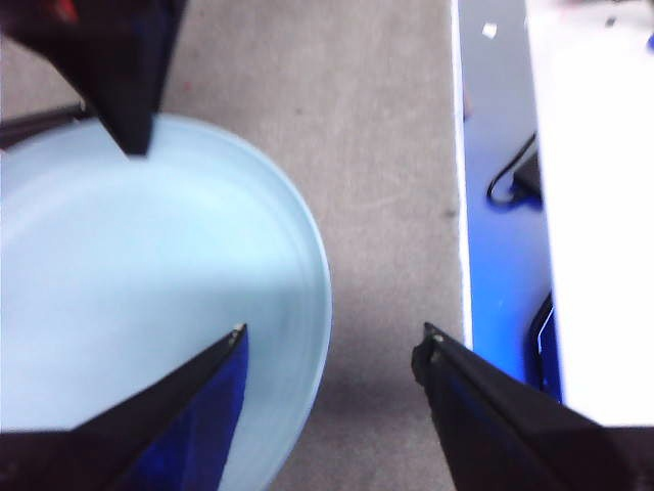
need distance the point at x=274, y=40 to the plate seen at x=133, y=307
A) 15.0 cm B) 30.9 cm C) 7.3 cm
Answer: B) 30.9 cm
Report the depth value at the point at x=150, y=390.
A) 9.3 cm B) 4.3 cm C) 20.0 cm D) 43.3 cm
Answer: A) 9.3 cm
What's the distance from my viewpoint to the plate seen at x=133, y=307?
A) 172.1 cm B) 42.9 cm C) 21.4 cm D) 86.0 cm
Answer: C) 21.4 cm
Okay, how far behind the point at x=231, y=219 does the point at x=591, y=417 sit?
A) 3.9 cm B) 18.6 cm C) 8.5 cm
Answer: A) 3.9 cm
Could you estimate how far the point at x=274, y=40 is from the camera?
A) 43.0 cm B) 233.4 cm C) 75.6 cm D) 132.8 cm
Answer: A) 43.0 cm
What is the depth value of the point at x=605, y=139?
A) 17.1 cm B) 30.1 cm C) 53.0 cm
Answer: B) 30.1 cm
Compute the depth of the point at x=417, y=333 in camera coordinates.
A) 30.1 cm B) 47.2 cm
Answer: A) 30.1 cm
